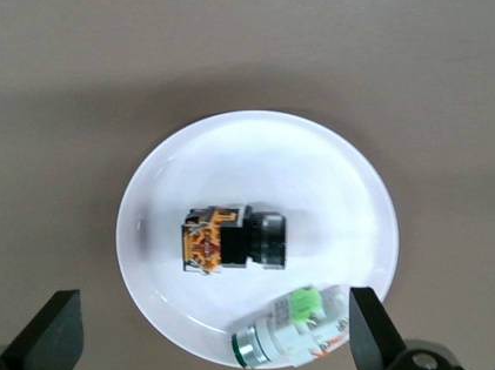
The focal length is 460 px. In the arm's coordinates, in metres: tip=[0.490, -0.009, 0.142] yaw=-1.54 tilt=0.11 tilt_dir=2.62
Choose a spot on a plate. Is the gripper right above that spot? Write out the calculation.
Plate: at (274, 161)
Spot straight below the gripper: (239, 175)
Error right in the picture ≈ 0.024 m
Error up in the picture ≈ 0.009 m
Picture right, in the arm's axes = (cos(yaw), sin(yaw)) = (cos(-1.54), sin(-1.54)) = (0.031, -1.000)
Picture up, in the arm's axes = (-sin(yaw), cos(yaw)) = (1.000, 0.031)
Move = error right × picture right + error up × picture up = 0.024 × (0.031, -1.000) + 0.009 × (1.000, 0.031) = (0.010, -0.024) m
Goal = tip + move = (0.490, -0.009) + (0.010, -0.024) = (0.500, -0.033) m
Distance to move = √(0.010² + (-0.024)²) = 0.026 m
Lined up (within 0.02 m)? 0.026 ≥ 0.02, so no
